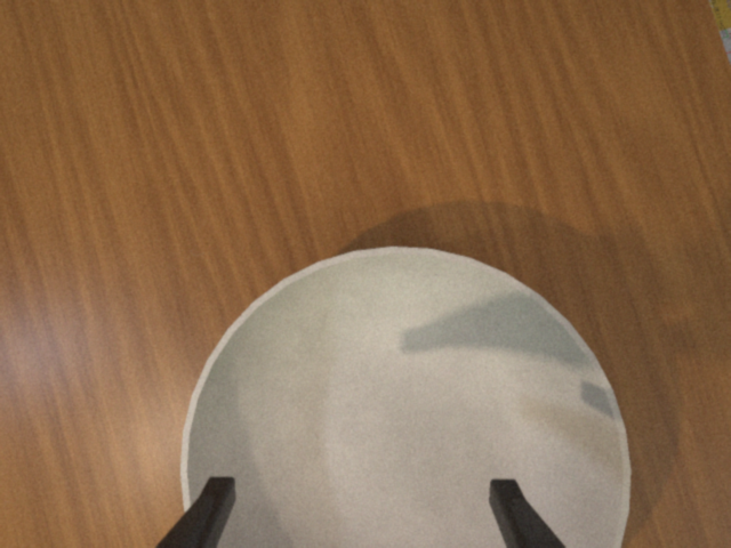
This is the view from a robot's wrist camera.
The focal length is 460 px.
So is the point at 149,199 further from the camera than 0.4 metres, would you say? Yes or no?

no

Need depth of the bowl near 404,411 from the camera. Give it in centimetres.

23.9 centimetres

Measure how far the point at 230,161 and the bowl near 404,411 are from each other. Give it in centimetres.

16.4 centimetres

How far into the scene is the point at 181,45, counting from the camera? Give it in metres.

0.256 metres

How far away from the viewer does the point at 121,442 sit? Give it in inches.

9.9 inches

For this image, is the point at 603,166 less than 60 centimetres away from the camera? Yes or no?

yes

